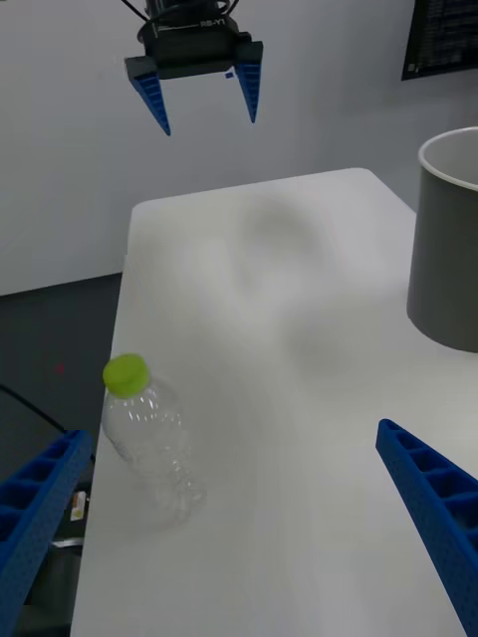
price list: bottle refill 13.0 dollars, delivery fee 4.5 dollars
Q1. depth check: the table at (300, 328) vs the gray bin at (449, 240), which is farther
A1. the table

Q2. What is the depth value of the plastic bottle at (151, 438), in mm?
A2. 292 mm

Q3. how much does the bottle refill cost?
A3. the bottle refill costs 13.0 dollars.

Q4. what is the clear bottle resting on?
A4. the clear bottle is on the white table.

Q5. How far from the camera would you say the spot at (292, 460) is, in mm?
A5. 431 mm

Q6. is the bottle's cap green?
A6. yes, the cap is a bright green.

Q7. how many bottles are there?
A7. just one

